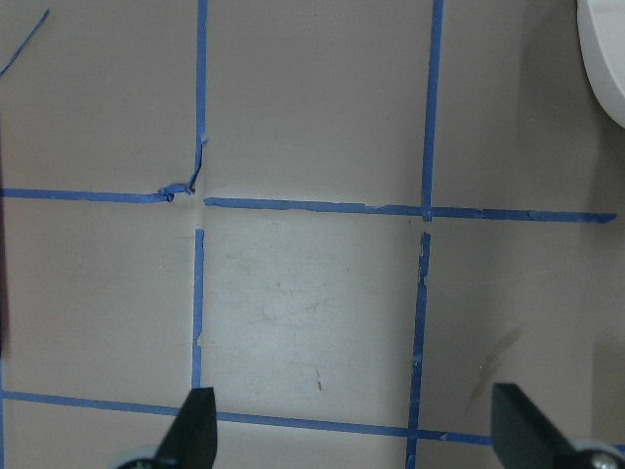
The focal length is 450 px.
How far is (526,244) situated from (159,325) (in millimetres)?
400

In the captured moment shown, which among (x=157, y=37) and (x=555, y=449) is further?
(x=157, y=37)

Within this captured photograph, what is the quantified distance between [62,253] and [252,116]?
0.26 metres

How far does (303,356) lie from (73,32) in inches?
16.84

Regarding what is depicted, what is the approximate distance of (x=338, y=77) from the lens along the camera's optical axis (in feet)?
1.52

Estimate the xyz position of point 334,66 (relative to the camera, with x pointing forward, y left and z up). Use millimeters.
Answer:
(462, -20, 173)

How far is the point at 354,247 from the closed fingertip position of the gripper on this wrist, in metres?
0.32

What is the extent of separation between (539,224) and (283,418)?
1.112 feet

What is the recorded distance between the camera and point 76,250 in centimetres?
50.7

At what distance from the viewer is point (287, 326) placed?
1.607 feet

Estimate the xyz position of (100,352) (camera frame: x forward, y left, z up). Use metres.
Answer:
(0.514, 0.244, -0.132)

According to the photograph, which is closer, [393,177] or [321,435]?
[393,177]

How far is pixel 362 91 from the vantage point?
0.46 metres

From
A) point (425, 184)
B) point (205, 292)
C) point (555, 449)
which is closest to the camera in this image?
point (555, 449)

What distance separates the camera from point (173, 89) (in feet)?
1.58

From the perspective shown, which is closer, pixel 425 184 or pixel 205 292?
pixel 425 184

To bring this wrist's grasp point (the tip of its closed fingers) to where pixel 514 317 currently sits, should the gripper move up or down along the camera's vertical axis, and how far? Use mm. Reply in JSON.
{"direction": "down", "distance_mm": 26}

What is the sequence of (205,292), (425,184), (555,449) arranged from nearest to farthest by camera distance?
(555,449), (425,184), (205,292)

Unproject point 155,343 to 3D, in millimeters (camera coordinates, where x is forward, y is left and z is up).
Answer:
(506, 178, -120)

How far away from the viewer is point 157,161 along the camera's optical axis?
0.49 metres

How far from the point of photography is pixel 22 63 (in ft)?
1.62

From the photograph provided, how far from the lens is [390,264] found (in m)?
0.47

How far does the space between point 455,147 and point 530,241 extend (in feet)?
0.40

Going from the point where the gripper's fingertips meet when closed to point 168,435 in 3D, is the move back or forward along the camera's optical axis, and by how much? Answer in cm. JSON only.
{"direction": "back", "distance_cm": 4.3}

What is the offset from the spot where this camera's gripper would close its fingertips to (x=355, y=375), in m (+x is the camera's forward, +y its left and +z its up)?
(0.326, -0.031, -0.092)

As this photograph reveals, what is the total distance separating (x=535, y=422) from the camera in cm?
11.9

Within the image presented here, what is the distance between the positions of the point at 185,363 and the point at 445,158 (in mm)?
357
